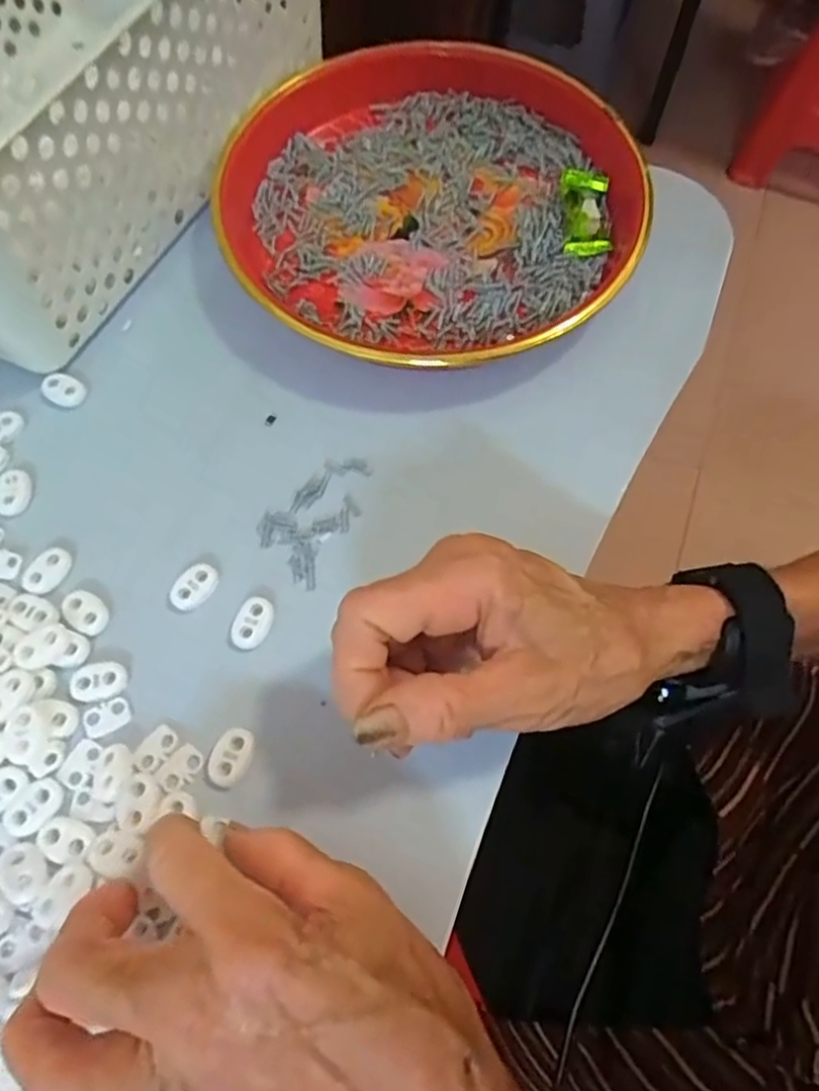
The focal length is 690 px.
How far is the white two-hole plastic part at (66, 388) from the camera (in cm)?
33.5
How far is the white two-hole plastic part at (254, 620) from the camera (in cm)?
29.0
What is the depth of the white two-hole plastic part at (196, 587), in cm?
29.5
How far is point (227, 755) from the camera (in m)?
0.26
